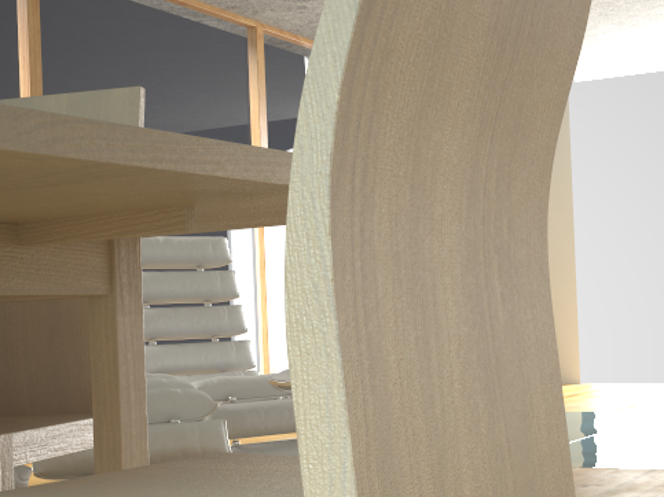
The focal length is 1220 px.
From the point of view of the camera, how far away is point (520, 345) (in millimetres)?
1042

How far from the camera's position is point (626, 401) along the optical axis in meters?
7.58

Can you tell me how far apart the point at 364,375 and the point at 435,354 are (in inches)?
3.9

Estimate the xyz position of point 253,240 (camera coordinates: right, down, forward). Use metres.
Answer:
(-0.47, -0.04, 7.49)

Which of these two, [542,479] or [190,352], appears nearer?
[542,479]

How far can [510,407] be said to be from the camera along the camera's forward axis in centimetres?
101

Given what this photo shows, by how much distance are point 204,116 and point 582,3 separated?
20.2 ft

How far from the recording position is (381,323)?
2.83ft

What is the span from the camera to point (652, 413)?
6580 millimetres

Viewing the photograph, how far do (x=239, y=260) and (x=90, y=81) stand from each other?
150 centimetres

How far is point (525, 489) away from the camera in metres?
1.01

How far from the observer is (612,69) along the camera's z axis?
30.6 feet

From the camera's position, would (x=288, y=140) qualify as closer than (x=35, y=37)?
No

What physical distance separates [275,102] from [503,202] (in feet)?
22.4

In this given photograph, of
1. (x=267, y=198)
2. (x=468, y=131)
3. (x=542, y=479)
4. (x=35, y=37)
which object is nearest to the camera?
(x=468, y=131)

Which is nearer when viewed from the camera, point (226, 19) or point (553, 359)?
point (553, 359)

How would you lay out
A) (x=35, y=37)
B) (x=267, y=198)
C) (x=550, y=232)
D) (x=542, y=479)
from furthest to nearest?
1. (x=550, y=232)
2. (x=35, y=37)
3. (x=267, y=198)
4. (x=542, y=479)

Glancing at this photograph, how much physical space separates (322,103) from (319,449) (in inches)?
9.2

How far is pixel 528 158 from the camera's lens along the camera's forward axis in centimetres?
107

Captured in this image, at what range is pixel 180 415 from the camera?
370cm

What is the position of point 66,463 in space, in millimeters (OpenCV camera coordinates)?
(-732, 598, 3439)

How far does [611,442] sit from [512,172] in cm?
441

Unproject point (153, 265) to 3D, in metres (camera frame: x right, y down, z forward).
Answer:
(-0.73, 0.07, 5.14)
